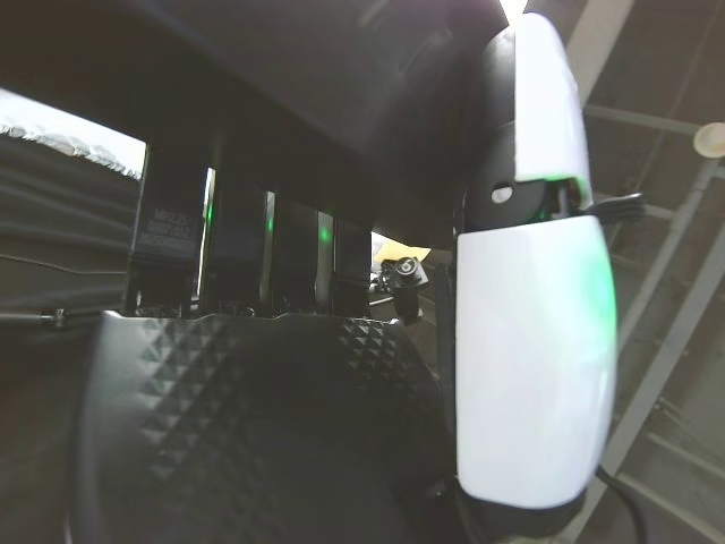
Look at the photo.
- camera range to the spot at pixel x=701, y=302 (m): 1.94
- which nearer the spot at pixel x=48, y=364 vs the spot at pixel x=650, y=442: spot at pixel x=48, y=364
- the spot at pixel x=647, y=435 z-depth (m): 2.16
